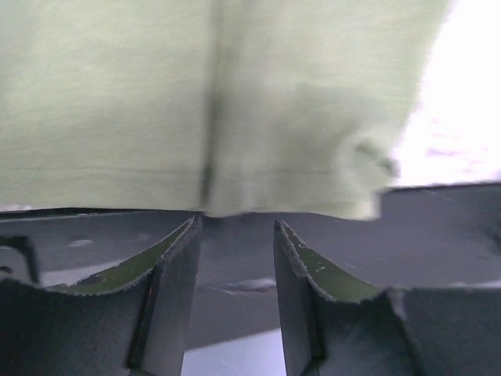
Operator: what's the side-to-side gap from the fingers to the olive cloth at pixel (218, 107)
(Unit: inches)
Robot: Left 0.5 inches
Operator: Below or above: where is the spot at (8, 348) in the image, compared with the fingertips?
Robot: Below
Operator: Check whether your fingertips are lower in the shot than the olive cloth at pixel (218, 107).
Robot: Yes
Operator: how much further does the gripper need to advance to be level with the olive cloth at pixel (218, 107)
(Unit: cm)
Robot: 6.3 centimeters
